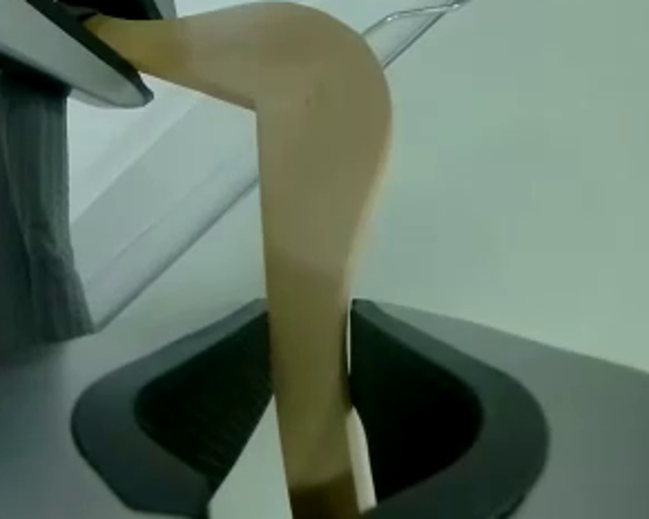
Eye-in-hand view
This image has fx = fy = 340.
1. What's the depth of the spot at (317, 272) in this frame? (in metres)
0.107 metres
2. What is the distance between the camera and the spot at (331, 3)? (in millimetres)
407 millimetres
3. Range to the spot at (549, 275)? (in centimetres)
35.5 centimetres
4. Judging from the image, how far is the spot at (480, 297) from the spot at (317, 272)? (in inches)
13.1 inches
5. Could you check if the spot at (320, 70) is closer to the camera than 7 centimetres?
no
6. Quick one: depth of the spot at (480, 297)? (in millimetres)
385 millimetres
